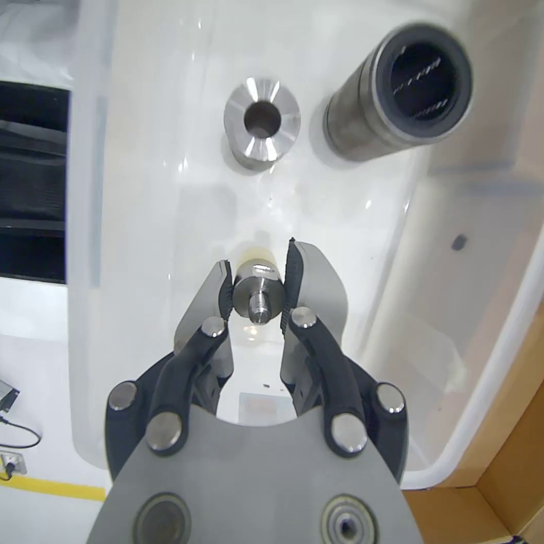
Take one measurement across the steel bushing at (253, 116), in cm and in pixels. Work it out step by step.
Physical size ≈ 3.8 cm
Opposite edges: (231, 94), (287, 150)
Size in pixels = sqrt((287 - 231)^2 + (150 - 94)^2) = 79 px
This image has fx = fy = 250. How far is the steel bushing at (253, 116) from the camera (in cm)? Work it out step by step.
Distance = focal length * physical size / size in pixels = 250 * 3.8 / 79 = 12.0 cm
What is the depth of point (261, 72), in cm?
15.7
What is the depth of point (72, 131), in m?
0.074
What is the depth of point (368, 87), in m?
0.101
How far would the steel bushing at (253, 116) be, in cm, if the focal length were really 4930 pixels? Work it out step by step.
Distance = focal length * physical size / size in pixels = 4930 * 3.8 / 79 = 237.1 cm
